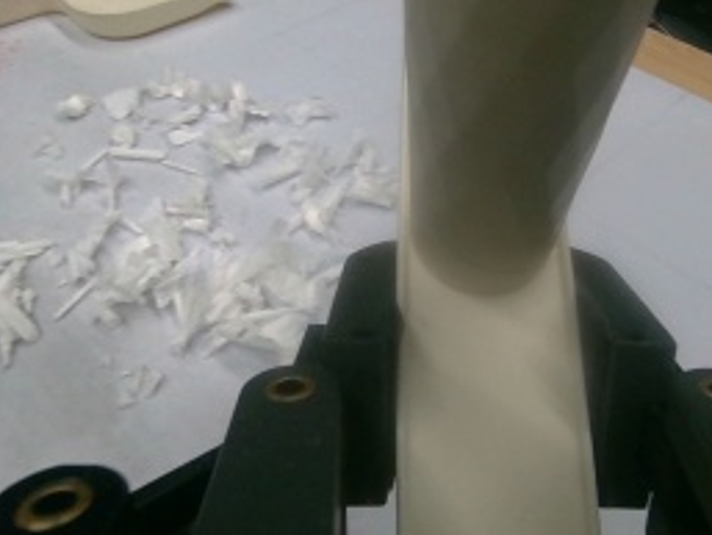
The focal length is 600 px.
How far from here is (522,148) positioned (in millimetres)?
73

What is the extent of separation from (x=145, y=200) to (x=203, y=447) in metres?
0.144

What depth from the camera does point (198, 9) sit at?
1.452 ft

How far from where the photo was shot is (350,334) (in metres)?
0.080

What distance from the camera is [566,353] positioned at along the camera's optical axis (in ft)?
0.274

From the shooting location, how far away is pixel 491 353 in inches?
3.34

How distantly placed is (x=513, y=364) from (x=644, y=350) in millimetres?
18

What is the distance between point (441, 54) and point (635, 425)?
0.053 m

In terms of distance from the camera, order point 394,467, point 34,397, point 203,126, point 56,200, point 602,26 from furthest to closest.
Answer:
point 203,126 > point 56,200 > point 34,397 > point 394,467 > point 602,26

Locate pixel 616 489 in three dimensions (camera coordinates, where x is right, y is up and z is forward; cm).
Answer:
(3.5, -3.0, 7.7)

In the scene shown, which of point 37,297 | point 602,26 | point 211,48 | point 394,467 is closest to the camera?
point 602,26

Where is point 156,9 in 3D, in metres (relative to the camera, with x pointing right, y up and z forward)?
(-0.133, 0.174, 0.424)

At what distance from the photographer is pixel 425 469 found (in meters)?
0.077

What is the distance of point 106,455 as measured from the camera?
0.760ft

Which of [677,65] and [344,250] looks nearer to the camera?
[344,250]

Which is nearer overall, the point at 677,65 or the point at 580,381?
the point at 580,381

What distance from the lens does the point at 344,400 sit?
7.9 centimetres

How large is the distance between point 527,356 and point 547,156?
0.093ft

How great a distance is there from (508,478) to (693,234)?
27.3 centimetres

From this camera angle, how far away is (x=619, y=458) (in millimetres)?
76

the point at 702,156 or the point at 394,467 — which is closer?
the point at 394,467

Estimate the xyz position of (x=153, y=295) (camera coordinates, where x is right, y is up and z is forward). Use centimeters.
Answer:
(-8.9, -1.3, 27.9)

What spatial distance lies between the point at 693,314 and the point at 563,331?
216mm
